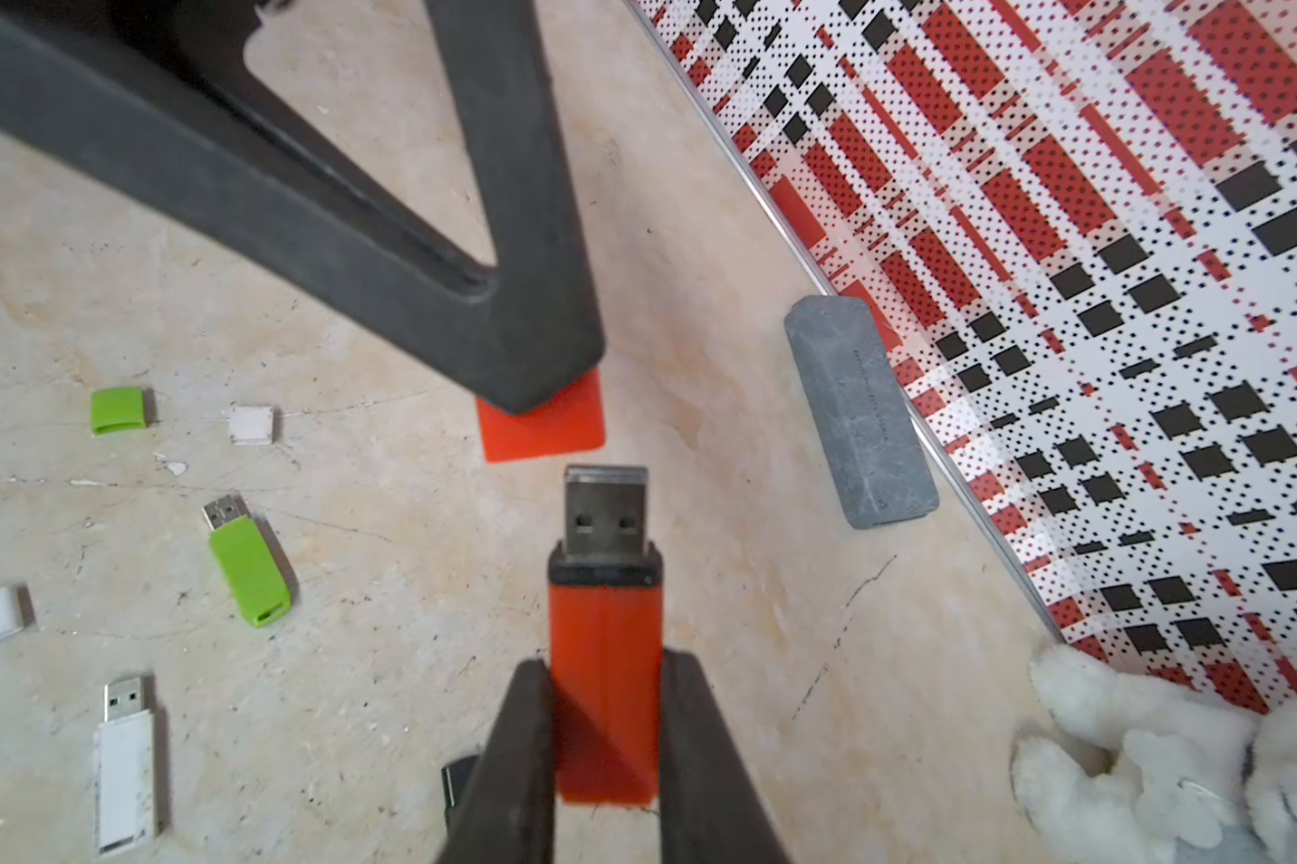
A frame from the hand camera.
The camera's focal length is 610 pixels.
Input: How wide is the orange usb drive from the gripper's point of view (cm)? Tell me briefly.
Output: The width of the orange usb drive is 1.6 cm.
Input: Report the longest visible dimension of the orange usb drive. Report lengths in cm. Use a full sentence.
Output: In the real world, the longest dimension of the orange usb drive is about 5.1 cm.
